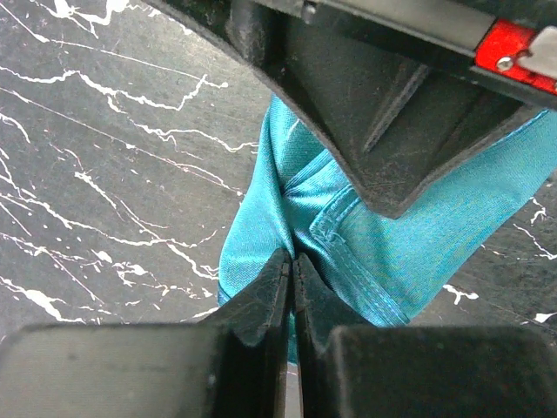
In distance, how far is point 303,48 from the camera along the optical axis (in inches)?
3.68

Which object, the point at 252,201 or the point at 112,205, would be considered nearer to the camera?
the point at 252,201

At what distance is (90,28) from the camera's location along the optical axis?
0.17 metres

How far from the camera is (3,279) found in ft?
0.82

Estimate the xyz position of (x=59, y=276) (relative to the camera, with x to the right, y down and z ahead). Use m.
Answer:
(-0.132, 0.041, 0.232)

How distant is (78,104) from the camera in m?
0.19

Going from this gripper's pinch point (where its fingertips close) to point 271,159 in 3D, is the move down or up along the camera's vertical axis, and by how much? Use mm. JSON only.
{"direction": "up", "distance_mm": 38}

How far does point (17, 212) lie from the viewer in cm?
22.4

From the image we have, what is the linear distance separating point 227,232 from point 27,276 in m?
0.15

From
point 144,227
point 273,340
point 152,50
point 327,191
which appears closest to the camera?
point 273,340

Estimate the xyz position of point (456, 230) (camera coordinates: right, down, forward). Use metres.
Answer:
(0.066, 0.008, 0.136)

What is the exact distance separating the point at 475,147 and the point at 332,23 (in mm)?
52

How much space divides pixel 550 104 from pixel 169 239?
173 mm

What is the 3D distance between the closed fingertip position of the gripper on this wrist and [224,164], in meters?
0.05

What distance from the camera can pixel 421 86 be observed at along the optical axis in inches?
3.60

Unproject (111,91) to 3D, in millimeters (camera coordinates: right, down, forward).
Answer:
(-77, -55, 178)

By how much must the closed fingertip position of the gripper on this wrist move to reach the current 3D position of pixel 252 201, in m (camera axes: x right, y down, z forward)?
(-0.015, -0.022, 0.001)

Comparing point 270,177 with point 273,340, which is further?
point 270,177

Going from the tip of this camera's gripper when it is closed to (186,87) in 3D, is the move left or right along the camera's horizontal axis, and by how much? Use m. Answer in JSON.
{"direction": "left", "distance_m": 0.045}

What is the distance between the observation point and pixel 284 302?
0.307ft

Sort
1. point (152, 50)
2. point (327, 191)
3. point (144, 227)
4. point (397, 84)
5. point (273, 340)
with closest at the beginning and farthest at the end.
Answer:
1. point (273, 340)
2. point (397, 84)
3. point (327, 191)
4. point (152, 50)
5. point (144, 227)

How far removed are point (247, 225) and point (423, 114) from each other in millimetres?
81

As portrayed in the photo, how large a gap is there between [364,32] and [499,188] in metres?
0.10

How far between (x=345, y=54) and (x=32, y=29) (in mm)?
164

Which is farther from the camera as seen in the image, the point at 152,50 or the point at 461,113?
the point at 152,50

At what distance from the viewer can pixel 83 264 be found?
0.729 ft

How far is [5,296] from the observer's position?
0.836 ft
